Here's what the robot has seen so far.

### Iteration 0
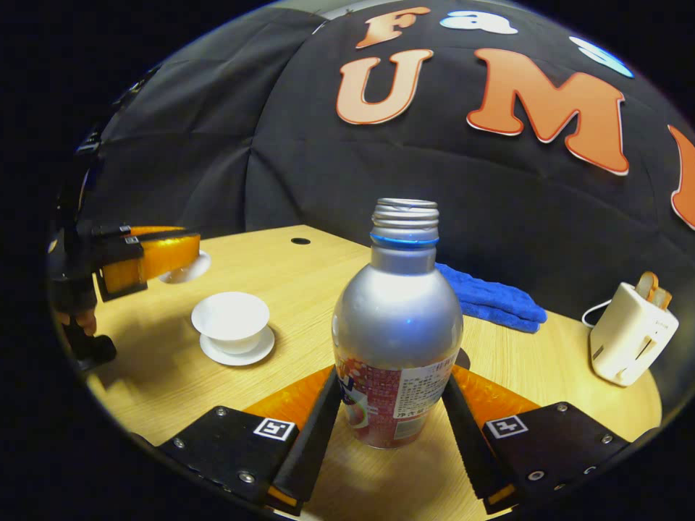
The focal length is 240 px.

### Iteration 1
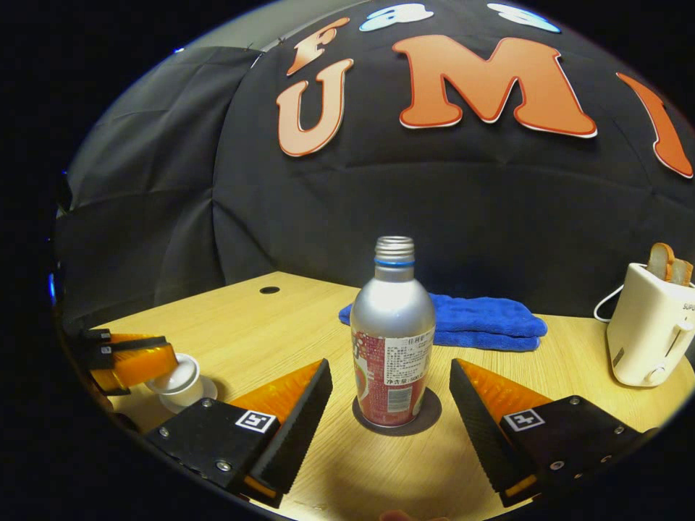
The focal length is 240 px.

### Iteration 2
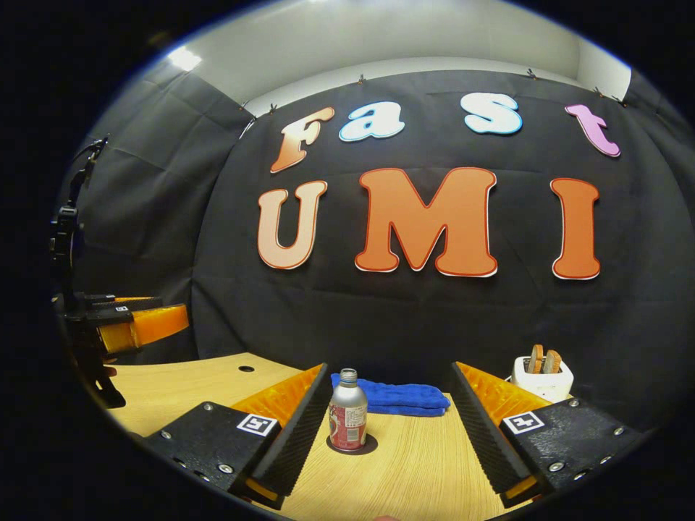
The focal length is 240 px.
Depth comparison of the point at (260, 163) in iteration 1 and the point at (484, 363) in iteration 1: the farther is the point at (260, 163) in iteration 1.
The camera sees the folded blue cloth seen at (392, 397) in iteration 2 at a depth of 17 inches.
